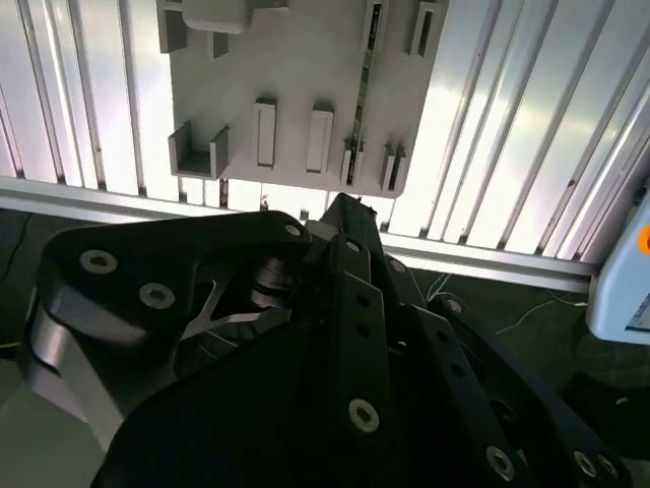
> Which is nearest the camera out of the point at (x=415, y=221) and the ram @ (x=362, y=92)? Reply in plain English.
Depth-wise, of the point at (x=415, y=221) and the ram @ (x=362, y=92), the nearer is the ram @ (x=362, y=92).
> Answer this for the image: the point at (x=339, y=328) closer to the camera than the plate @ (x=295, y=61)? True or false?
true
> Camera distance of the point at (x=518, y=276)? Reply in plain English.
The scene depth at the point at (x=518, y=276) is 41.7 cm.
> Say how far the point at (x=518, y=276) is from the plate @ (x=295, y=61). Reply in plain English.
The estimated distance from the plate @ (x=295, y=61) to the point at (x=518, y=276) is 30.5 cm.
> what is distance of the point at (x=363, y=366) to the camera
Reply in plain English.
The point at (x=363, y=366) lies at roughly 7.4 cm from the camera.
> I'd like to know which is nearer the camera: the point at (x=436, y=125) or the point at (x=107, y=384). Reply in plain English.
In this photo, of the point at (x=436, y=125) and the point at (x=107, y=384), the one closer to the camera is the point at (x=107, y=384).
